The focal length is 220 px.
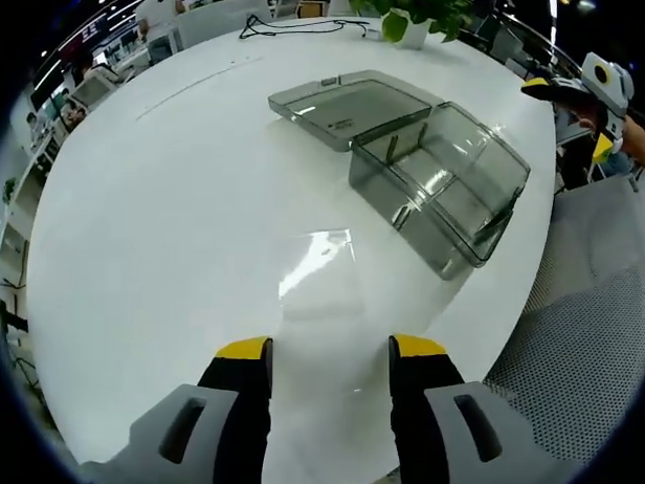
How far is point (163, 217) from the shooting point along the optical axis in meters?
0.160

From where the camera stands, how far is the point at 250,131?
205 mm

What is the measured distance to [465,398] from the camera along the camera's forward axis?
4.9 centimetres

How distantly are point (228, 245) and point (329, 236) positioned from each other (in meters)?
0.073

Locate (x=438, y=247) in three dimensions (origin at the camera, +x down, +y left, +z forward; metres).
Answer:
(0.004, -0.073, 0.126)

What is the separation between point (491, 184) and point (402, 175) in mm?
113

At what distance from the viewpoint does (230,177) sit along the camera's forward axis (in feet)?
0.582

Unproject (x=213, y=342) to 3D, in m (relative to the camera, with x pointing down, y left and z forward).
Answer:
(0.066, 0.072, 0.122)

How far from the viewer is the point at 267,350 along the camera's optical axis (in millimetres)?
92

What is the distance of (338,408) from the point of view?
0.350 ft

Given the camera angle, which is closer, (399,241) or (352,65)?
(399,241)

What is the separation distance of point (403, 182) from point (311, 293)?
0.088 m

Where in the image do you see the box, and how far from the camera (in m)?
[439, 184], 0.178 m

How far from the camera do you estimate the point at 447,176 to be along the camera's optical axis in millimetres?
183

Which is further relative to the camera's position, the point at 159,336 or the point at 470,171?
the point at 470,171

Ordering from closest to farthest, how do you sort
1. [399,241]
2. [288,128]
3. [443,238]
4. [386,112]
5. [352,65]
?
[443,238] → [399,241] → [386,112] → [288,128] → [352,65]

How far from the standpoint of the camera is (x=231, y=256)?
14.7 cm

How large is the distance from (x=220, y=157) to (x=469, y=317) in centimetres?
25.6
